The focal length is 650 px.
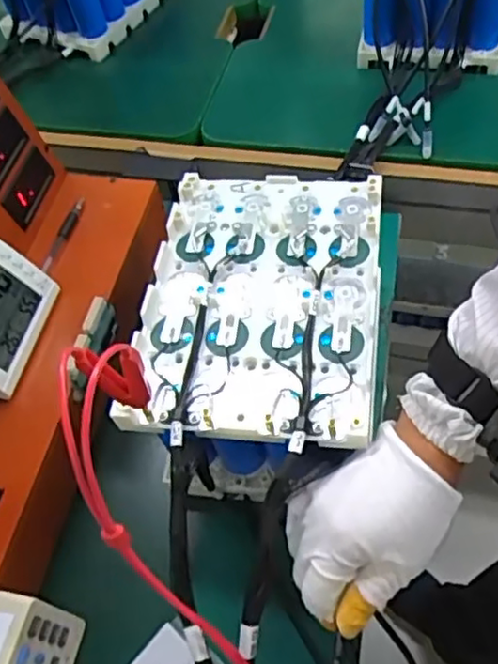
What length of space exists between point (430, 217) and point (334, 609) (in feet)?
1.615

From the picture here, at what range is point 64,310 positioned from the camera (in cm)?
59.6

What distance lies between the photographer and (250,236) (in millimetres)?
539

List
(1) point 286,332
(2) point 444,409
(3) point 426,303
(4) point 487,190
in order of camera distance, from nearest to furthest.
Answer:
1. (2) point 444,409
2. (1) point 286,332
3. (4) point 487,190
4. (3) point 426,303

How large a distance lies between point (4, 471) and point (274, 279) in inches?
10.28

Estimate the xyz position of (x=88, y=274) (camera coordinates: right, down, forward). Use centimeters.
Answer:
(-15.1, -5.5, 62.1)

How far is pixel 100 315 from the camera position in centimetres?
57.9

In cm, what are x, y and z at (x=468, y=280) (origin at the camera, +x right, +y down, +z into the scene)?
(38.2, -9.0, 111.5)

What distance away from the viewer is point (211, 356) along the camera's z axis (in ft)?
1.586

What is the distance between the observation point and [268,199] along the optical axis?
0.558 m

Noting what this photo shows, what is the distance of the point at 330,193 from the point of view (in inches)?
21.74

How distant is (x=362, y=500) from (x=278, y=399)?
8.8 centimetres

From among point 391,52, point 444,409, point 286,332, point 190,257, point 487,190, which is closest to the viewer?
point 444,409

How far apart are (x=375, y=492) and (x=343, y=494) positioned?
0.022m

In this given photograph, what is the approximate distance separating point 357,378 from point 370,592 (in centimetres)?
13.4

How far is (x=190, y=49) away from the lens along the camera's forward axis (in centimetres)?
93.2

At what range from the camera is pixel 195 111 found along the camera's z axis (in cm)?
97.5

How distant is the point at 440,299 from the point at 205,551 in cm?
68.2

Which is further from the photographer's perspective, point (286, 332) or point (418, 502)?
point (286, 332)

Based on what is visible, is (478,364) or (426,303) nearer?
(478,364)

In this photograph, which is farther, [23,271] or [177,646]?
[23,271]

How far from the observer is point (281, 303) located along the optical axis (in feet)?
1.637

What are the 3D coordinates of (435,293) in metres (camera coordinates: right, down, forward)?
(0.315, -0.065, 1.088)
